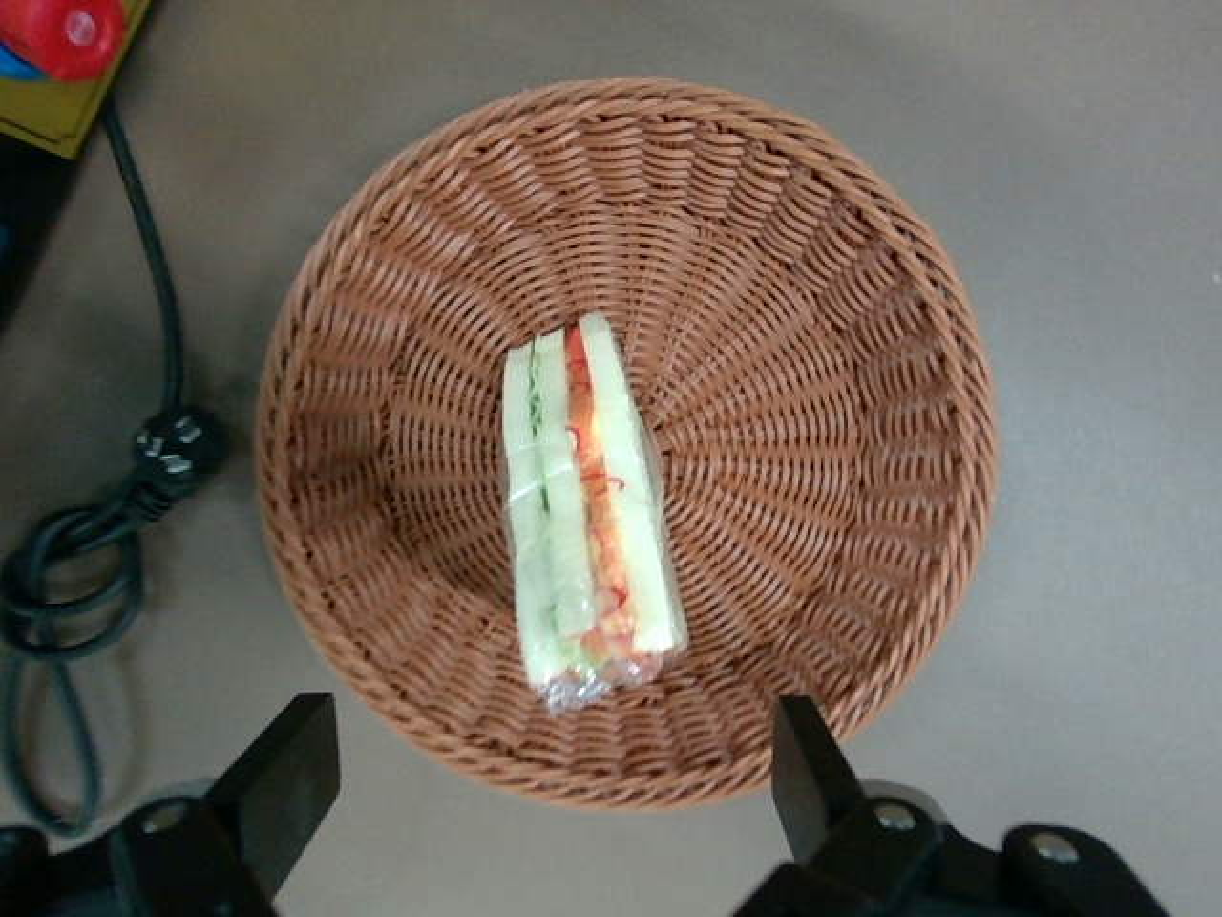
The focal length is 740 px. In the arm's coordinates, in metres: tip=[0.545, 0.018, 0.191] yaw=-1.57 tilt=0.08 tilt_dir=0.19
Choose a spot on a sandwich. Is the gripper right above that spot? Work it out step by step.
Sandwich: pixel (583, 512)
Going straight down, the gripper lands at: (578, 619)
Gap right in the picture ≈ 0.000 m
Gap up in the picture ≈ 0.029 m
Picture right, in the arm's axes = (cos(yaw), sin(yaw)) = (cos(-1.57), sin(-1.57)) = (0.001, -1.000)
Picture up, in the arm's axes = (-sin(yaw), cos(yaw)) = (1.000, 0.001)
Move = gap right × picture right + gap up × picture up = 0.000 × (0.001, -1.000) + 0.029 × (1.000, 0.001) = (0.029, 0.000) m
New position = tip + move = (0.545, 0.018) + (0.029, 0.000) = (0.574, 0.018) m
Distance to move = √(0.029² + 0.000²) = 0.029 m
Lined up (within 0.02 m)? 0.029 ≥ 0.02, so no
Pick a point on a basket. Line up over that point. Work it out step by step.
Basket: pixel (841, 344)
Going straight down, the gripper lands at: (578, 619)
Gap right in the picture ≈ 0.111 m
Gap up in the picture ≈ 0.092 m
Picture right, in the arm's axes = (cos(yaw), sin(yaw)) = (cos(-1.57), sin(-1.57)) = (0.001, -1.000)
Picture up, in the arm's axes = (-sin(yaw), cos(yaw)) = (1.000, 0.001)
Move = gap right × picture right + gap up × picture up = 0.111 × (0.001, -1.000) + 0.092 × (1.000, 0.001) = (0.092, -0.111) m
New position = tip + move = (0.545, 0.018) + (0.092, -0.111) = (0.637, -0.093) m
Distance to move = √(0.092² + (-0.111)²) = 0.144 m
Lined up already (within 0.02 m)? 0.144 ≥ 0.02, so no
